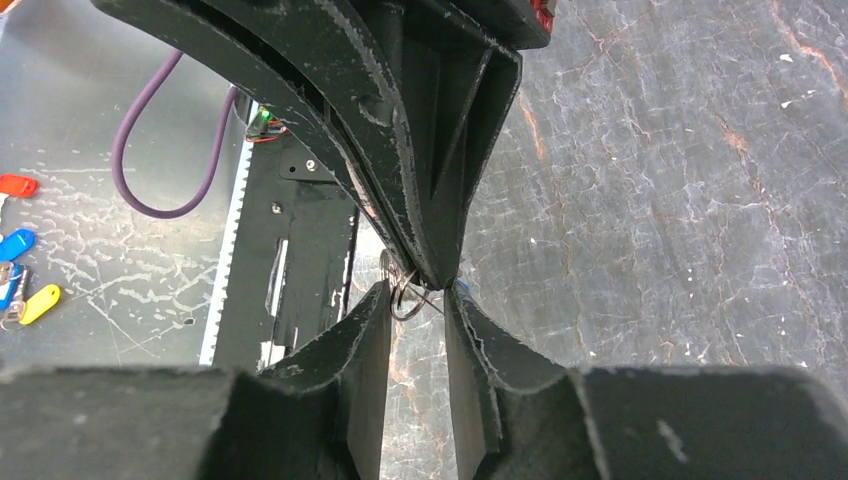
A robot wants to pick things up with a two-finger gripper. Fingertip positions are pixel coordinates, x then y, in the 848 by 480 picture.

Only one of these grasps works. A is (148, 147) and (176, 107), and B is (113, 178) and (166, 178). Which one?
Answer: B

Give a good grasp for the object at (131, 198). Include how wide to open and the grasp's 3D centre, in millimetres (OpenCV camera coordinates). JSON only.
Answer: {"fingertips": [[141, 126], [184, 127]], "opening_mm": 39, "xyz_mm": [-207, -91, 342]}

